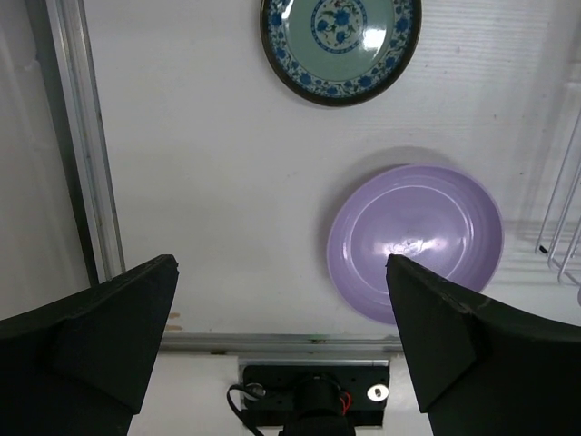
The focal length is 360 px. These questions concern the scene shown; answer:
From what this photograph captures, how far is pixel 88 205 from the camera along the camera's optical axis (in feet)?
1.412

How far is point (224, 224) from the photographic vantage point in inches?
16.23

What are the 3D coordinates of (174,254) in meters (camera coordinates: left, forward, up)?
(0.142, 0.425, -0.038)

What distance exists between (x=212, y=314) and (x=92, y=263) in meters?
0.178

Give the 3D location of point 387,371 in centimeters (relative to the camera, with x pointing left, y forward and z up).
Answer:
(-12.9, 48.5, -20.4)

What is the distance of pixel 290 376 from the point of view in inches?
19.00

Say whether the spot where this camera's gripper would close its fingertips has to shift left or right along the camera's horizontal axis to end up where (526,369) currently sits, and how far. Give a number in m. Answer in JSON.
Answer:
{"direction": "right", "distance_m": 0.047}

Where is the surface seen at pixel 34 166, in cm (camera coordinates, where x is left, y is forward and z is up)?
(29.0, 39.3, 6.3)

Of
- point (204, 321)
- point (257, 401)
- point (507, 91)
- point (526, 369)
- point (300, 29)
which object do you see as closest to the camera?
point (526, 369)

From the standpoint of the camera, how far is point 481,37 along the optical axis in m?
0.347

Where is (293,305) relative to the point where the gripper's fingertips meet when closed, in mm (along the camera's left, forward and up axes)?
(-7, 299, -88)

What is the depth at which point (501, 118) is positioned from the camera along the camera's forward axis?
1.223ft

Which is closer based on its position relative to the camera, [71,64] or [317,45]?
[317,45]

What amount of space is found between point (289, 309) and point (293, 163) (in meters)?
0.185

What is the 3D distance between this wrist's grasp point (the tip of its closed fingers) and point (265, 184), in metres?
0.255

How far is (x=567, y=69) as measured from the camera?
0.357m

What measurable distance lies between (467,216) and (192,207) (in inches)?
12.43

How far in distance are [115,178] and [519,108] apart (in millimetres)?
442

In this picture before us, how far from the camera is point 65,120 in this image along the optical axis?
401 mm

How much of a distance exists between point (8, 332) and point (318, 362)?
44.9cm

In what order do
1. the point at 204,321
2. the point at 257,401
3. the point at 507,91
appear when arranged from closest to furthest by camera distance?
the point at 507,91, the point at 204,321, the point at 257,401

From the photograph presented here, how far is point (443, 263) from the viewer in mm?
426

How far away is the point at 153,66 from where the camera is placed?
356 mm

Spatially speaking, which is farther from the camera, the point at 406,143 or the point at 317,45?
the point at 406,143

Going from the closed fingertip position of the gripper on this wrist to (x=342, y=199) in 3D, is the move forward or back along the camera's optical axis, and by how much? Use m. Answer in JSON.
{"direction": "forward", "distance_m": 0.253}

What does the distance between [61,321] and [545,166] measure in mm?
462

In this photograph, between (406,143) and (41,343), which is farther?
(406,143)
